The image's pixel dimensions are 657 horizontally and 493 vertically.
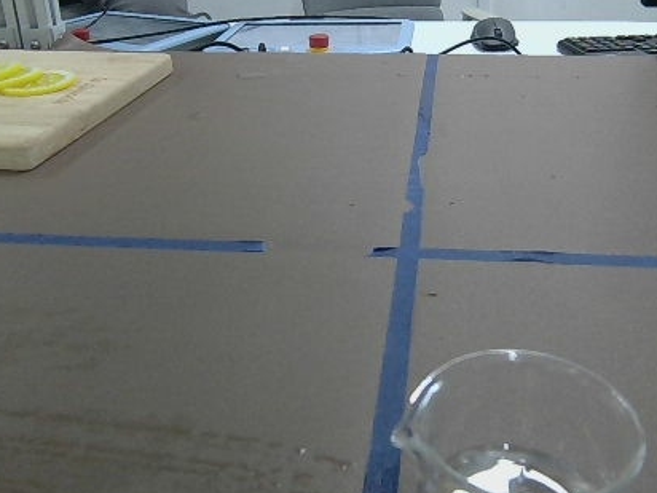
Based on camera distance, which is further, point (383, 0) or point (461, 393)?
point (383, 0)

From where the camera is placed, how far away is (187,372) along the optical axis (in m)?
0.281

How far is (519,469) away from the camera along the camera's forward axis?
0.756ft

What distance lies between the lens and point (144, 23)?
1.225 meters

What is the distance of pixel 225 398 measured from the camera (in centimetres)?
26.7

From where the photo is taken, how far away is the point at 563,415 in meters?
0.251

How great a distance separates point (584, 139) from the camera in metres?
0.486

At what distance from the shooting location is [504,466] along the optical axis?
232mm

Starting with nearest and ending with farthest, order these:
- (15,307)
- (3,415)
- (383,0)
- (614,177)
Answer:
(3,415) → (15,307) → (614,177) → (383,0)

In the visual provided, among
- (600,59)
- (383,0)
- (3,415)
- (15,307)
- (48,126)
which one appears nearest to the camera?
(3,415)

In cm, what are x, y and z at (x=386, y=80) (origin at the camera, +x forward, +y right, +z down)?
(62.4, 5.0, -14.2)

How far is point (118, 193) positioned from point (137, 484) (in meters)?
0.231

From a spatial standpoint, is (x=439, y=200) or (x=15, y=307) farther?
(x=439, y=200)

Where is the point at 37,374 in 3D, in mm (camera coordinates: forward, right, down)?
(283, -108, 47)

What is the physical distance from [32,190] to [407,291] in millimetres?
241

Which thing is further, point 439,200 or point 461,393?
point 439,200

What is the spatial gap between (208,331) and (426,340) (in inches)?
3.48

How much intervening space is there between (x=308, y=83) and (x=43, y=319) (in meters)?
0.366

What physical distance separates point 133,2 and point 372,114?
1.093 m

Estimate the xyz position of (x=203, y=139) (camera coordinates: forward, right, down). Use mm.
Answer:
(506, -86, -73)

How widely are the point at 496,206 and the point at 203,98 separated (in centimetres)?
29.1

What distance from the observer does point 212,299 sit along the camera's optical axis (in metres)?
0.325

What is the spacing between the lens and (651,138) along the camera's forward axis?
0.485 metres
